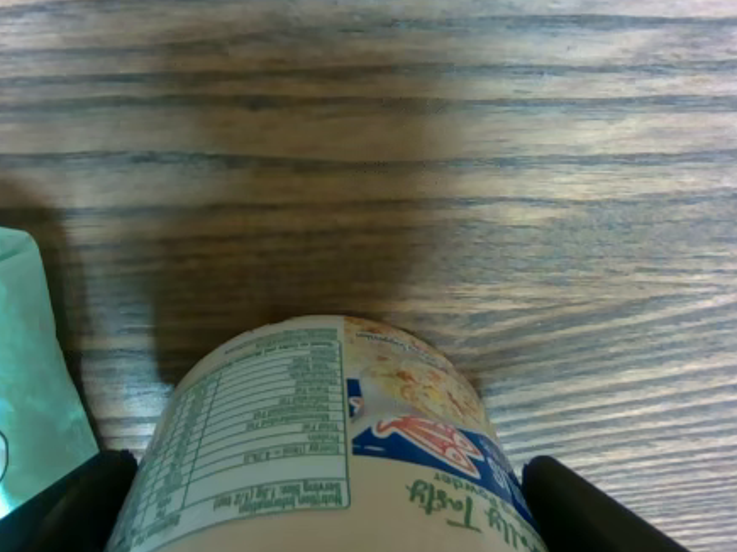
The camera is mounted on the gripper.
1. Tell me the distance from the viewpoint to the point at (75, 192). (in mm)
92
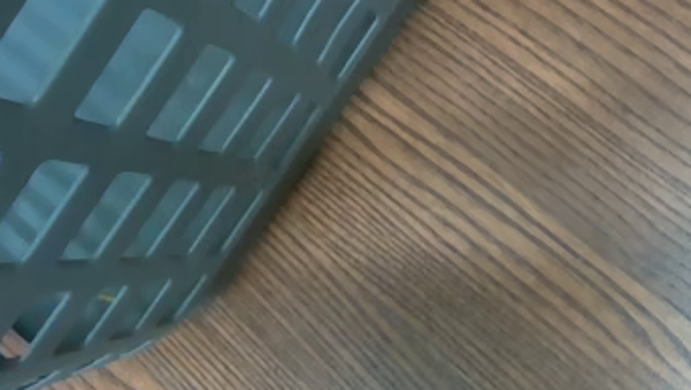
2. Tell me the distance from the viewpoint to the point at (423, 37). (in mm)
273
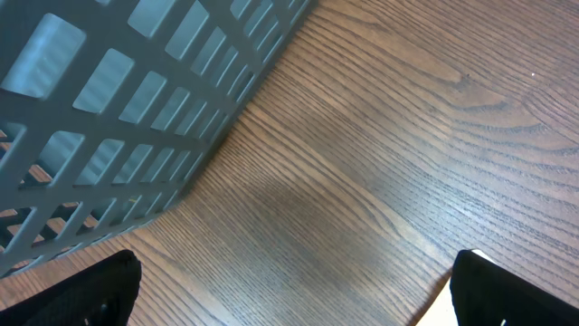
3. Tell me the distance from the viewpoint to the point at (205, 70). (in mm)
161
